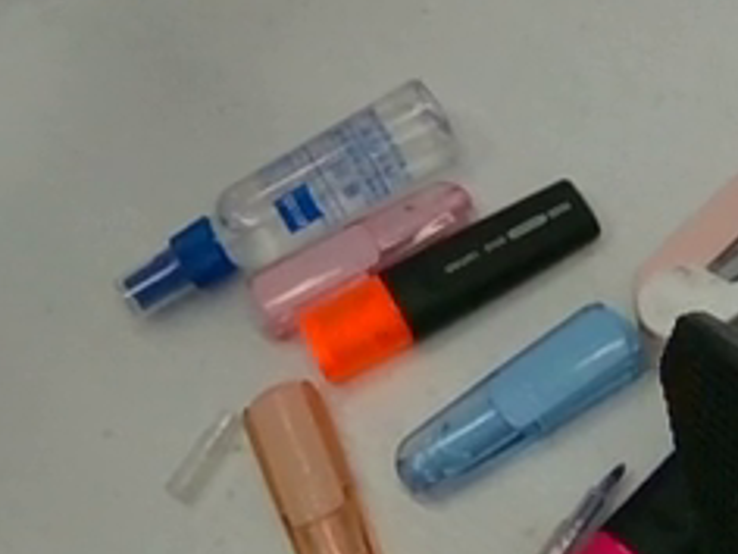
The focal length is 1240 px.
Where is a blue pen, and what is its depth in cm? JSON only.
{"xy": [589, 358], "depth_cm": 37.8}
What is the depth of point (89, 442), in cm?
43.2
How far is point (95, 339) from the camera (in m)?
0.455
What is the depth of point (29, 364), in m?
0.458
